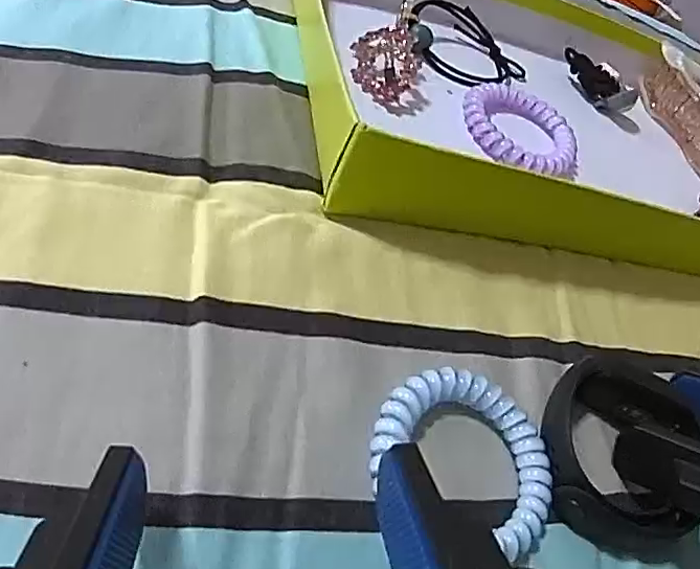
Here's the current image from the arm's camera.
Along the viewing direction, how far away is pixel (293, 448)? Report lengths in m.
0.15 meters
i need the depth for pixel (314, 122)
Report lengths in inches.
8 inches
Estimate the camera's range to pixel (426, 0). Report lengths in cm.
27 centimeters
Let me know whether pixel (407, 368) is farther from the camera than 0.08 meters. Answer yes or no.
Yes
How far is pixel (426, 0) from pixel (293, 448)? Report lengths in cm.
21 centimeters
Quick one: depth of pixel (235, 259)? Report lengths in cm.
17 centimeters
